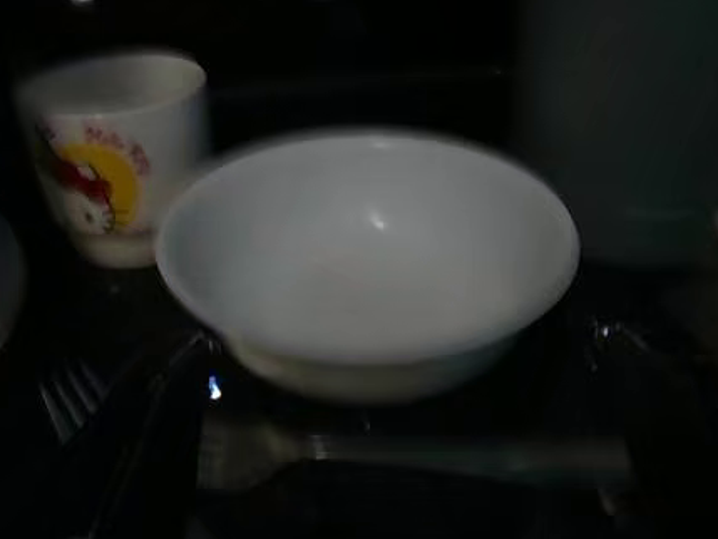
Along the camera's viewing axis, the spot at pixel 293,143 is 12 in out.
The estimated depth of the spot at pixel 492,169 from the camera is 12 in.
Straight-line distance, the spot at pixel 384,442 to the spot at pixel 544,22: 7 in.
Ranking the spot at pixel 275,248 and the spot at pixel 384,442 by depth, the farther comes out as the spot at pixel 275,248.
